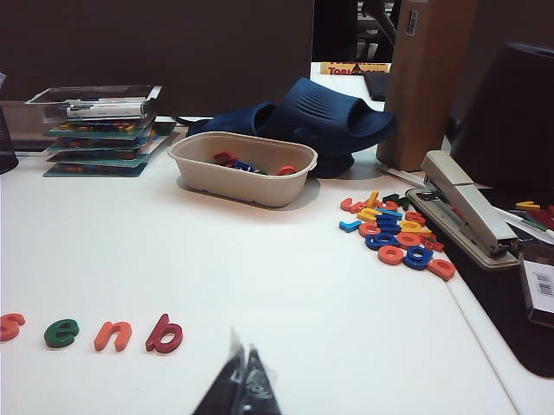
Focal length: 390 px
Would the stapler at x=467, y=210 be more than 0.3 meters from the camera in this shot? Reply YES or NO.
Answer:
YES
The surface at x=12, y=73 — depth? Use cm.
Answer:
~67 centimeters
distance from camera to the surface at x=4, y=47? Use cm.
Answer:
~65 centimeters
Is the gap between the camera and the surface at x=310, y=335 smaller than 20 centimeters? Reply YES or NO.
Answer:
NO
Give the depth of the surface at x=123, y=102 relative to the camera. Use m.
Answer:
~0.60 meters
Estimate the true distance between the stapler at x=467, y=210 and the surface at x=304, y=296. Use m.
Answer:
~0.19 meters
